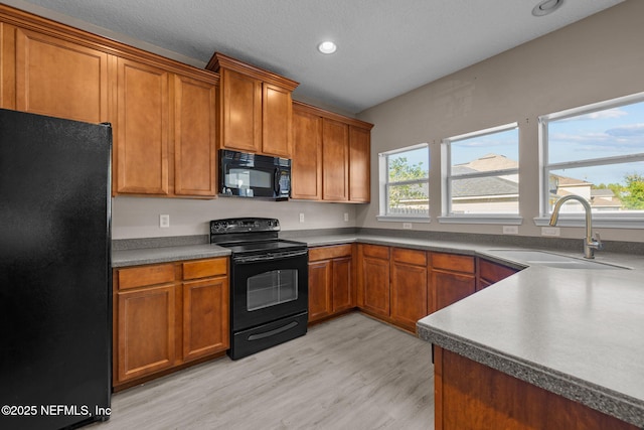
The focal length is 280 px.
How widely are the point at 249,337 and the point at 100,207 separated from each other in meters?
1.54

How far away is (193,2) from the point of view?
2.05 metres

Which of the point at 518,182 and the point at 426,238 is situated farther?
the point at 426,238

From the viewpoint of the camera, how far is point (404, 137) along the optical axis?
3.67 m

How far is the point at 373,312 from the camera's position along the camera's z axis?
3334mm

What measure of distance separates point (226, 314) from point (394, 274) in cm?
175

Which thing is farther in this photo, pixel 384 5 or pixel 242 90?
pixel 242 90

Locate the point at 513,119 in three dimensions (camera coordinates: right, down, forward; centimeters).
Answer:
(183, -91, 269)

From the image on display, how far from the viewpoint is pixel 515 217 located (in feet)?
8.79

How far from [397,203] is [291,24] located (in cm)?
249

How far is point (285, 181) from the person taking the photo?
309 centimetres

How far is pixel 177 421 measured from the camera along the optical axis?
5.67 ft

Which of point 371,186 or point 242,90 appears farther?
point 371,186

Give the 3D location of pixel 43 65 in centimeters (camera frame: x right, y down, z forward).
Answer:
(-187, -100, 190)

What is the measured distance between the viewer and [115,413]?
1803 mm

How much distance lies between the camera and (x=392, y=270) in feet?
10.2

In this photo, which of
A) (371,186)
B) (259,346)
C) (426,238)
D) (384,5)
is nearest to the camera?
(384,5)

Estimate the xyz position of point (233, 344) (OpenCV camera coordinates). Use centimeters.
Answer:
(-75, 111, 241)

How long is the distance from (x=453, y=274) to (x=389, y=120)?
7.33ft

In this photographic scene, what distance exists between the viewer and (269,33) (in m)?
2.42

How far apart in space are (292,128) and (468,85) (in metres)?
1.95

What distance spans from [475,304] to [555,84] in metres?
2.55

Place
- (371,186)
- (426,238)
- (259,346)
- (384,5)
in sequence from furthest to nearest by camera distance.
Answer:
(371,186) → (426,238) → (259,346) → (384,5)
